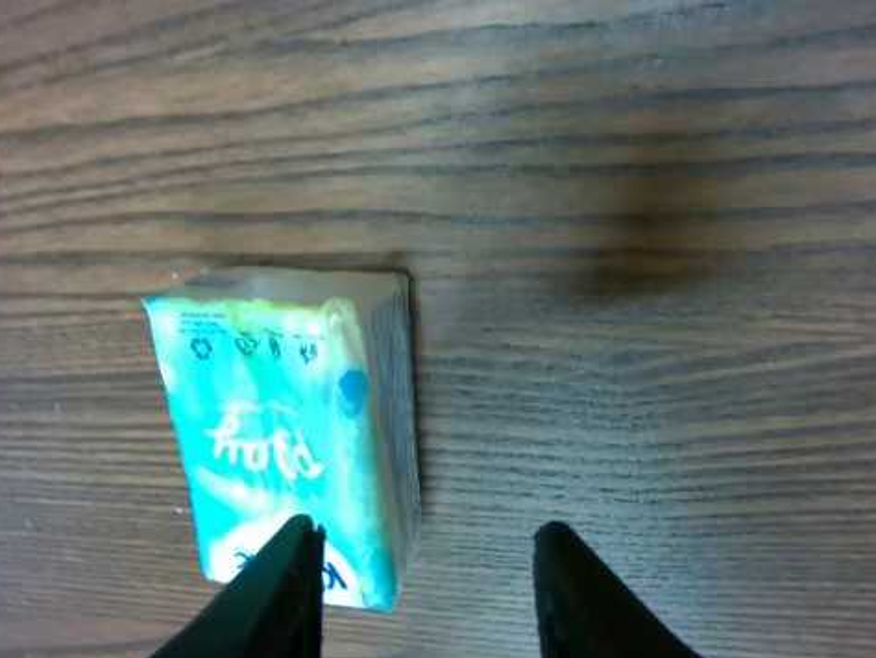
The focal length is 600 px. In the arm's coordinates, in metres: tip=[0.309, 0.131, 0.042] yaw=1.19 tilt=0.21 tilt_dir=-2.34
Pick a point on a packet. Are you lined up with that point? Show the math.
Packet: pixel (279, 341)
Going straight down, the gripper lands at: (488, 405)
Offset right in the picture ≈ -0.038 m
Offset up in the picture ≈ 0.022 m
Picture right, in the arm's axes = (cos(yaw), sin(yaw)) = (cos(1.19), sin(1.19)) = (0.372, 0.928)
Picture up, in the arm's axes = (-sin(yaw), cos(yaw)) = (-0.928, 0.372)
Move = offset right × picture right + offset up × picture up = -0.038 × (0.372, 0.928) + 0.022 × (-0.928, 0.372) = (-0.035, -0.027) m
Goal = tip + move = (0.309, 0.131) + (-0.035, -0.027) = (0.274, 0.104) m
Length of the move = √((-0.035)² + (-0.027)²) = 0.044 m
Lined up (within 0.02 m)? 0.044 ≥ 0.02, so no
